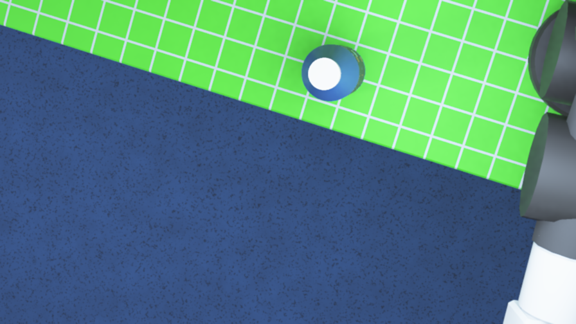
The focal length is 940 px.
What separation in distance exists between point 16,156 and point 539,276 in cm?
129.8

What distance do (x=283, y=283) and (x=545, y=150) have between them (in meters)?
1.08

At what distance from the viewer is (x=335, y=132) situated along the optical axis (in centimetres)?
180.5

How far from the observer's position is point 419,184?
5.883 feet

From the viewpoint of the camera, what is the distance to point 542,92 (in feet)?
3.10

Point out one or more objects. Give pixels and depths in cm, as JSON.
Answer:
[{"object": "bottle", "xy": [332, 72], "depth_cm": 89.8}]

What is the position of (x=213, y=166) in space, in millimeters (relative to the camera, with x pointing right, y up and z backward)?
(-146, -9, -1846)

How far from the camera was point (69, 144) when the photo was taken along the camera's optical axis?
6.174ft

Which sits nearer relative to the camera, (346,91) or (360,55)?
(346,91)

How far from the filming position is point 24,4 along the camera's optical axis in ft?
3.68

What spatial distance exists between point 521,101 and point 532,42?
68mm

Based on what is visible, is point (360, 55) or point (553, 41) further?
point (360, 55)

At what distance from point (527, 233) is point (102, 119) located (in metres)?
0.85

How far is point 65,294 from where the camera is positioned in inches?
75.54

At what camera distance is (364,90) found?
107.7 centimetres

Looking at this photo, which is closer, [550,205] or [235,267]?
[550,205]

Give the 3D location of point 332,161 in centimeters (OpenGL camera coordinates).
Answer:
(8.5, 0.2, -181.2)

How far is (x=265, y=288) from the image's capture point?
1858 millimetres
